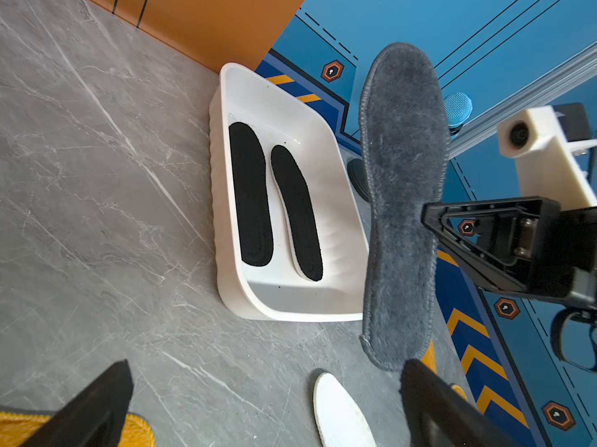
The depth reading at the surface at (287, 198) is 447 millimetres.
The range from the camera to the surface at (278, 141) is 515 millimetres.
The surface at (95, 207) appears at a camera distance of 256 millimetres.
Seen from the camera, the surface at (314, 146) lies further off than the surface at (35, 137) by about 292 millimetres.
